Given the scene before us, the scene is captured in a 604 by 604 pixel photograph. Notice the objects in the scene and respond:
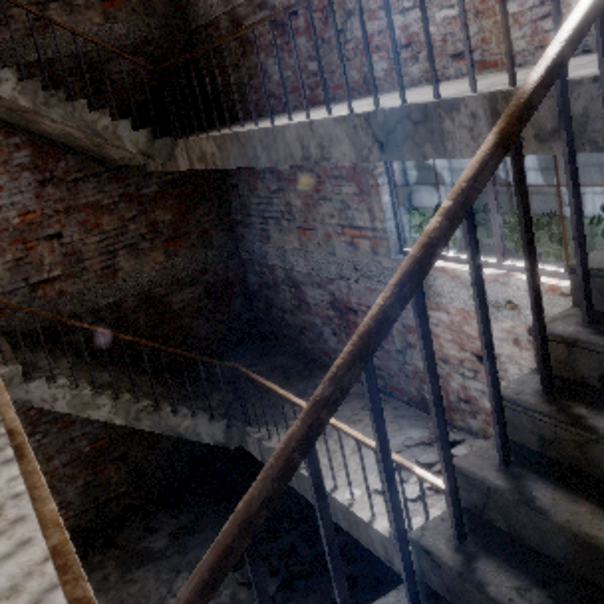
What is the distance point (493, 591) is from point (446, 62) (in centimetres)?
459

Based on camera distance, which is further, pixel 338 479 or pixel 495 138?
pixel 338 479

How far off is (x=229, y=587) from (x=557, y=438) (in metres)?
6.95

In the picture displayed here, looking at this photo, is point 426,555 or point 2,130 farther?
point 2,130

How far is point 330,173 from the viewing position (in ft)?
23.8

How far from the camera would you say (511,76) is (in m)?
3.13

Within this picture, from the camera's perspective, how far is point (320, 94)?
6885 millimetres

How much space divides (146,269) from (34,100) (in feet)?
12.2

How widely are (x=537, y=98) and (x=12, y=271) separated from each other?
25.9 feet

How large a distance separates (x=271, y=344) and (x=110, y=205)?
332 cm

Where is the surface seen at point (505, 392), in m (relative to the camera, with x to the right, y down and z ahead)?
(0.60, 0.26, 2.07)

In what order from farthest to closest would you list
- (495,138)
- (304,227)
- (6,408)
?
1. (304,227)
2. (6,408)
3. (495,138)

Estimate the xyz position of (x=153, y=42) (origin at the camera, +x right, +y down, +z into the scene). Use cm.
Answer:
(-216, -377, 869)

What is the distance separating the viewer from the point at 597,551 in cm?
168

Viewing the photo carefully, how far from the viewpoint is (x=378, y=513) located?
19.5 ft

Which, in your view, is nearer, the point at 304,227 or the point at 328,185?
the point at 328,185

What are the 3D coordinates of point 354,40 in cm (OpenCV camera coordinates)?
(48, -258, 615)

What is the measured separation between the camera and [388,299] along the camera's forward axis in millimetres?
1631

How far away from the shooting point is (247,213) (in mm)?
9341

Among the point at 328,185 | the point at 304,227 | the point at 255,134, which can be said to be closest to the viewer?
the point at 255,134

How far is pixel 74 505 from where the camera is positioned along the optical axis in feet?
30.4

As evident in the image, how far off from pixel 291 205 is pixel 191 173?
6.61ft

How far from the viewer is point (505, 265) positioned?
5819mm
